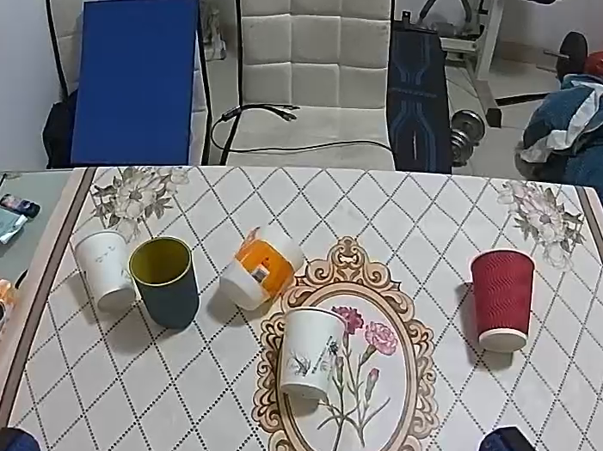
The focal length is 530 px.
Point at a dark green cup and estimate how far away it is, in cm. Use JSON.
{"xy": [165, 283], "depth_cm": 58.3}
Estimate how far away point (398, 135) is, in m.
1.77
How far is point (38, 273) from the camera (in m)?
0.72
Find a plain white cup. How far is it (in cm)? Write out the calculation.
Location: (105, 271)
Edges: (93, 231), (125, 314)
Span in the image = sqrt((125 - 93)**2 + (314 - 231)**2) = 89 px
Actual span ~ 12.0 cm
Distance = focal length * actual span / span in the image = 530 * 12.0 / 89 = 71.5 cm
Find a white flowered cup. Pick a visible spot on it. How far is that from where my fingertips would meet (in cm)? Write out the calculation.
Where the fingertips would meet: at (256, 413), depth ~ 13.1 cm
White flowered cup: at (307, 352), depth ~ 57.1 cm
Ahead = object depth - fingertip depth = 57.1 - 13.1 = 44.0 cm
Right of the fingertips ~ 5.5 cm
Down from the fingertips ~ 4.8 cm
Distance = sqrt(ahead**2 + right**2 + down**2) = sqrt(44.0**2 + 5.5**2 + 4.8**2) = 44.6 cm
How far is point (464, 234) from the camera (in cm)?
75.3
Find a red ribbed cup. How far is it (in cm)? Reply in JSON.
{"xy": [502, 299], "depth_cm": 60.8}
